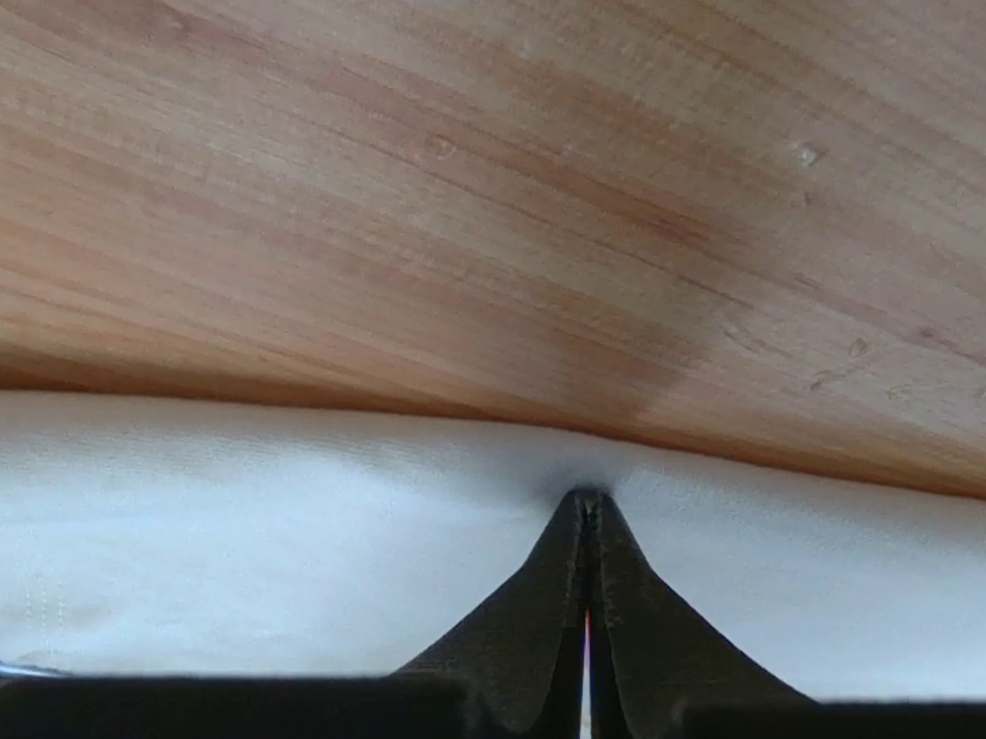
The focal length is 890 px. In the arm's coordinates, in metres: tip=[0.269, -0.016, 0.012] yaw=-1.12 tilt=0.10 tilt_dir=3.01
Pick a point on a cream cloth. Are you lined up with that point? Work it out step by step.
Cream cloth: at (174, 538)
Going straight down, the gripper lands at: (589, 484)
Error right in the picture ≈ -0.075 m
Error up in the picture ≈ -0.013 m
Picture right, in the arm's axes = (cos(yaw), sin(yaw)) = (cos(-1.12), sin(-1.12)) = (0.436, -0.900)
Picture up, in the arm's axes = (-sin(yaw), cos(yaw)) = (0.900, 0.436)
Move = error right × picture right + error up × picture up = -0.075 × (0.436, -0.900) + (-0.013) × (0.900, 0.436) = (-0.044, 0.062) m
New position = tip + move = (0.269, -0.016) + (-0.044, 0.062) = (0.225, 0.046) m
Length of the move = √((-0.044)² + 0.062²) = 0.076 m
Lined up (within 0.02 m)? 0.076 ≥ 0.02, so no
